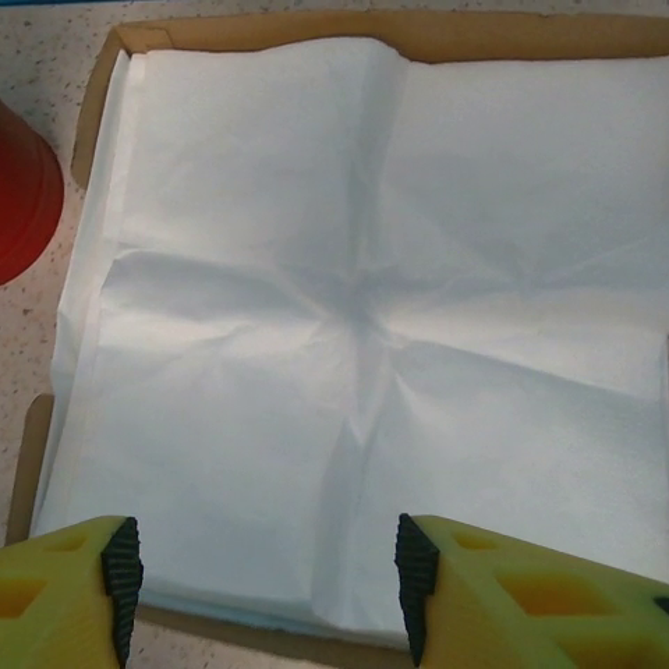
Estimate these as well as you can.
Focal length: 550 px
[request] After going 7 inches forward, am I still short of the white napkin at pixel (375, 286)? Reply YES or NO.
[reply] NO.
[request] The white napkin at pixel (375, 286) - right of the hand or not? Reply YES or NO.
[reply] YES.
